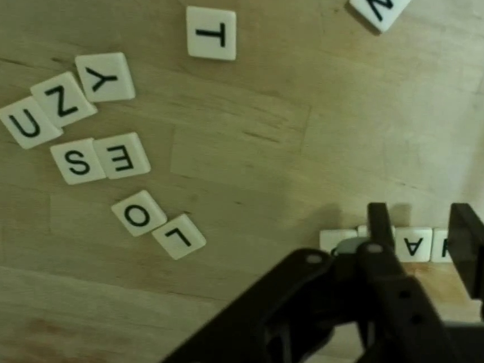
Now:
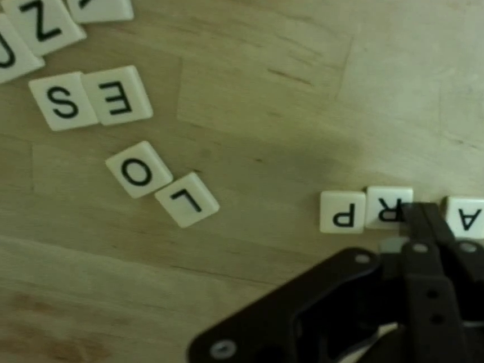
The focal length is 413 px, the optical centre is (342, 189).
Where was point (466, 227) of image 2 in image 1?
[411, 252]
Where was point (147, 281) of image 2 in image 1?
[145, 305]
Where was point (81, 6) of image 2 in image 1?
[94, 90]
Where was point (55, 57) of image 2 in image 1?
[72, 127]
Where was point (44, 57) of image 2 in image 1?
[63, 128]
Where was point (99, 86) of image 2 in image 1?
[107, 149]
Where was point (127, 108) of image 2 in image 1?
[129, 166]
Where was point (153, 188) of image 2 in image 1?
[150, 228]
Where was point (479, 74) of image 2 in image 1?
[414, 131]
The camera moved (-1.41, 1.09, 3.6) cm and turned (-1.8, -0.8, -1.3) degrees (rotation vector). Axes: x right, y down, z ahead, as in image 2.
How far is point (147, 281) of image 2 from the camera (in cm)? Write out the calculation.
Same point in image 1: (145, 305)
Lens distortion: small
With the camera's turn undone = (145, 305) rotated by (1.8, 0.8, 1.3) degrees = (151, 286)
Shift in y = 286 − 281 = 5 px, too small to triangulate
Estimated depth ≈ 18.8 cm
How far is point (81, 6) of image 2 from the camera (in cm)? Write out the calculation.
Same point in image 1: (94, 90)
Lens distortion: small
With the camera's turn undone = (94, 90) rotated by (1.8, 0.8, 1.3) degrees = (102, 71)
Shift in y = 71 − 6 = 65 px
Pixels from centre = 71 − 189 = -118 px
Depth = (focal length × move down − pixels from centre × move ahead) ÷ shift = (413 × 1.09 − (-118) × 3.6) ÷ 65 = (450.17 − (-424.8)) ÷ 65 = 874.97 ÷ 65 = 13.5 cm
